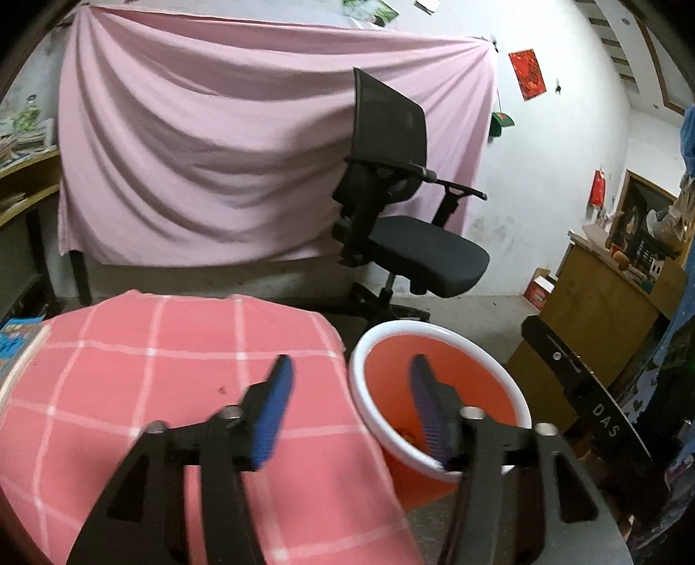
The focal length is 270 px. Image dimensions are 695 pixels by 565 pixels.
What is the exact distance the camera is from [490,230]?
4.777 ft

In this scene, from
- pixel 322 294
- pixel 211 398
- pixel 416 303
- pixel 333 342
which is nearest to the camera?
pixel 211 398

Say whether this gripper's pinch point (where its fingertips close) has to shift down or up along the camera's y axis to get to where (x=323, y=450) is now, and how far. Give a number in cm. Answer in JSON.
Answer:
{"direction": "down", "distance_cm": 9.8}

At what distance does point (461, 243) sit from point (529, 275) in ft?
5.178

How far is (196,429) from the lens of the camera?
0.068 m

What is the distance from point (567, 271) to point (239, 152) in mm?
1166

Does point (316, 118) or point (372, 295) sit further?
point (372, 295)

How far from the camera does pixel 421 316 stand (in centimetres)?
120.7

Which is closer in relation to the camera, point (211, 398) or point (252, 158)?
point (211, 398)

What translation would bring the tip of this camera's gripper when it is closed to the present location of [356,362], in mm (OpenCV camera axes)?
(8, 45, 172)

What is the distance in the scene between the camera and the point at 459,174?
111.1cm

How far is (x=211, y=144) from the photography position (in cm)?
68.8

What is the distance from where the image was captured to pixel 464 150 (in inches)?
41.44

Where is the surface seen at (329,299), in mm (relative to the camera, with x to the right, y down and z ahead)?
(-95, 26, 1290)

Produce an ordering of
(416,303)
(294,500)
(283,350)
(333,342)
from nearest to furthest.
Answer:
(294,500) → (283,350) → (333,342) → (416,303)

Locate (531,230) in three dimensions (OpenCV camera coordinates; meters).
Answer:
(1.363, -0.476, 1.614)

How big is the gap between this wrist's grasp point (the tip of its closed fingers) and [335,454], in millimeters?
123

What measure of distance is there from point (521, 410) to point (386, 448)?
233 mm

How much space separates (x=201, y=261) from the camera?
2.921 feet

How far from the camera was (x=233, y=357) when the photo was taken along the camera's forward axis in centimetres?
25.9

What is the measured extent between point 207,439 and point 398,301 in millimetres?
1391

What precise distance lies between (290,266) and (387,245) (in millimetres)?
609

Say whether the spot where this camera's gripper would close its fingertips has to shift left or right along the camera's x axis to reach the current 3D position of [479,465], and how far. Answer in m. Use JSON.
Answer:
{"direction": "right", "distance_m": 0.033}

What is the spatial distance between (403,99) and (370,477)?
1083 mm

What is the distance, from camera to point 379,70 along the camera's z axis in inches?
29.39

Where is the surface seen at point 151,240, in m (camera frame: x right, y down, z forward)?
(-0.720, -0.195, 0.758)

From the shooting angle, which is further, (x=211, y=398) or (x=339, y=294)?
(x=339, y=294)
